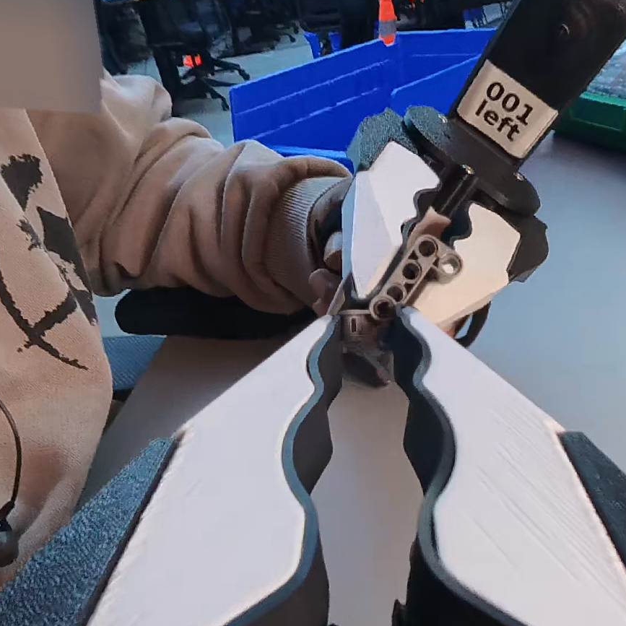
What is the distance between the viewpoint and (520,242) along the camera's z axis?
0.229 meters

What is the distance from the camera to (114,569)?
7.2cm

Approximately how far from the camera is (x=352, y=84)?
72.6 cm

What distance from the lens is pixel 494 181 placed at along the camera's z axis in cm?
24.8

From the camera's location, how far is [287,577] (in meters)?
0.069

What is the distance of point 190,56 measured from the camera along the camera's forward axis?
4.956m

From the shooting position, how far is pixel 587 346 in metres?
0.314

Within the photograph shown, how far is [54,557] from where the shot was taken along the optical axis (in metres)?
0.075

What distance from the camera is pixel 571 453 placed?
85mm
